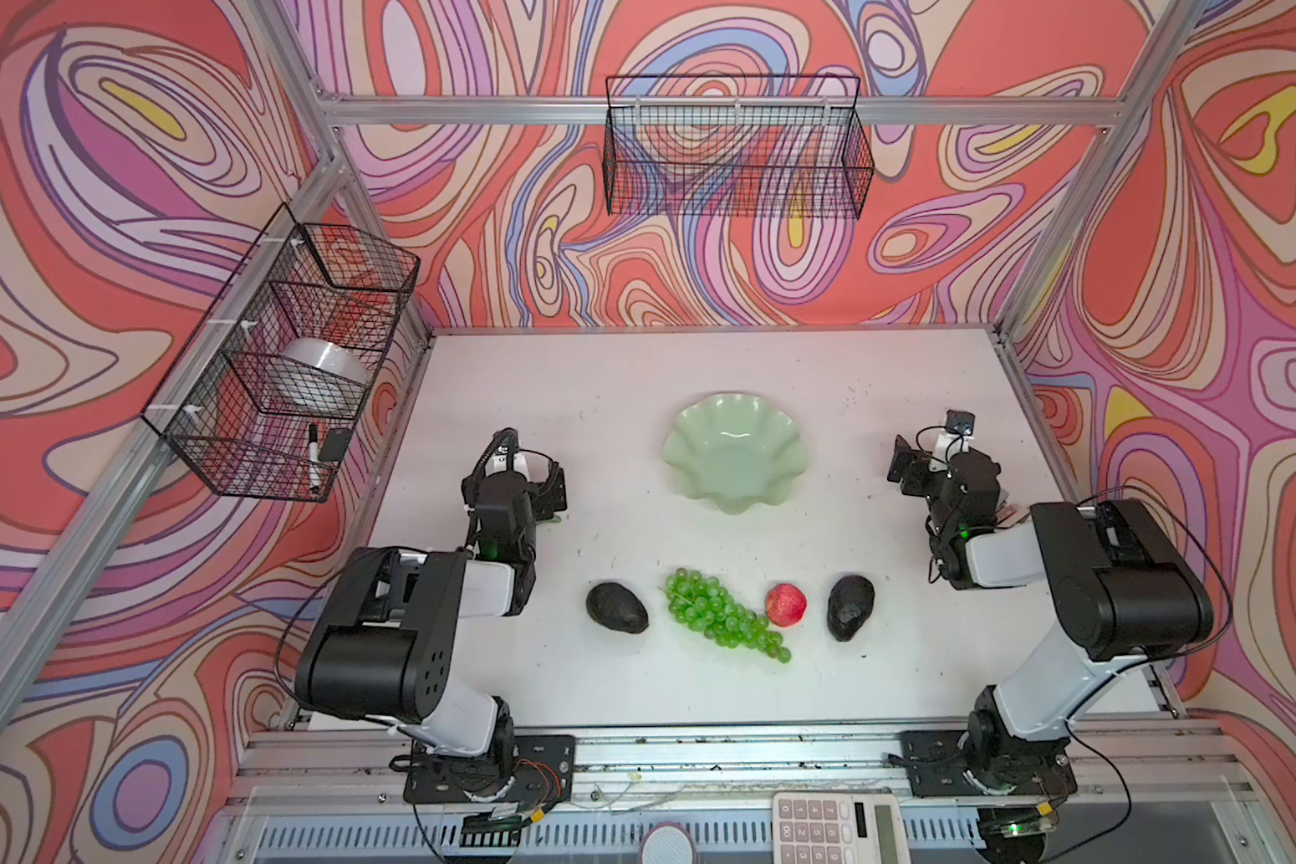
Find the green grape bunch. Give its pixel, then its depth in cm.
(698, 600), 82.8 cm
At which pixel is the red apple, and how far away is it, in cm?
(785, 603), 83.4 cm
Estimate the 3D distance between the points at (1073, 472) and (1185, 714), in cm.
38.7
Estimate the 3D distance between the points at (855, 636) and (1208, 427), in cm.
53.1
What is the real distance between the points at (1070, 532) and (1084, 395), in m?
0.637
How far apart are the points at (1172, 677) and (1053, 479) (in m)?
0.313
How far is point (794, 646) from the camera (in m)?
0.845
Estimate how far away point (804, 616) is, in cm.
85.1
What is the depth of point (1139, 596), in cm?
48.4
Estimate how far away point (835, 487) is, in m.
1.007
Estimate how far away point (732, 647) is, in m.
0.826
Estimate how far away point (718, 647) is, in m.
0.835
